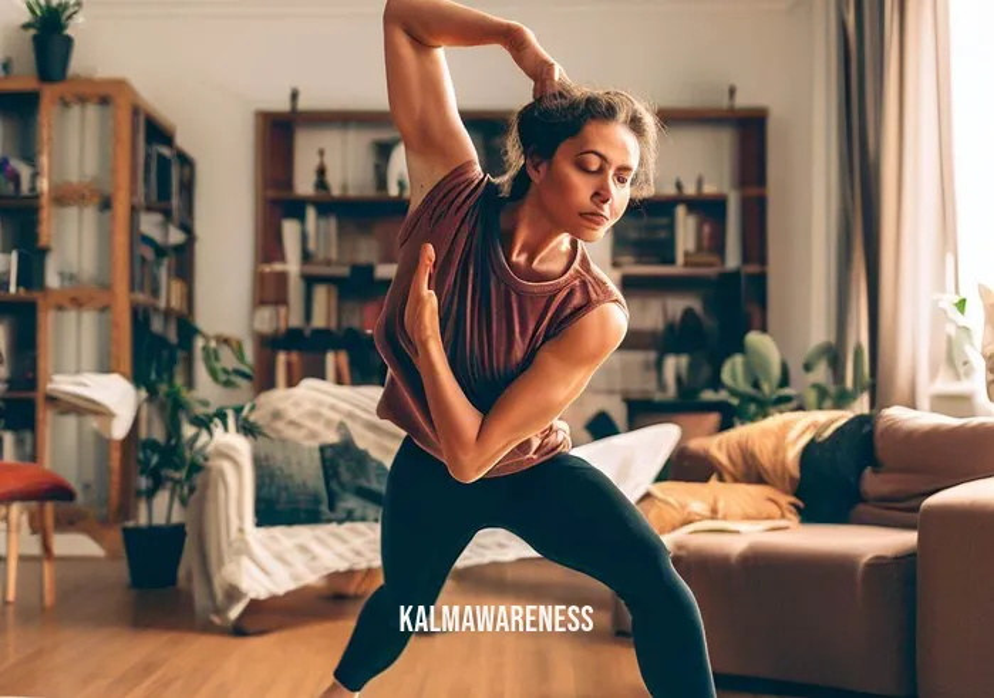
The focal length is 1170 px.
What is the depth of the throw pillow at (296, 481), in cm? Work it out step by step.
Edges: (291, 440), (291, 524)
True size ≈ 28.5 cm
Size in pixels = 524 - 440 = 84 px
Distance = focal length * true size / size in pixels = 1170 * 28.5 / 84 = 397.0 cm
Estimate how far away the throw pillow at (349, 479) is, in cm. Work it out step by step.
Edges: (343, 423), (359, 521)
True size ≈ 34.9 cm
Size in pixels = sqrt((359 - 343)^2 + (521 - 423)^2) = 99 px
Distance = focal length * true size / size in pixels = 1170 * 34.9 / 99 = 412.5 cm
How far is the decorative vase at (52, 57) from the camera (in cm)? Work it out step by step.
Edges: (52, 32), (52, 82)
True size ≈ 23.2 cm
Size in pixels = 82 - 32 = 50 px
Distance = focal length * true size / size in pixels = 1170 * 23.2 / 50 = 542.9 cm
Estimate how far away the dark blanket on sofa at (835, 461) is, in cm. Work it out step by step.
Edges: (845, 420), (845, 523)
True size ≈ 32.1 cm
Size in pixels = 523 - 420 = 103 px
Distance = focal length * true size / size in pixels = 1170 * 32.1 / 103 = 364.6 cm
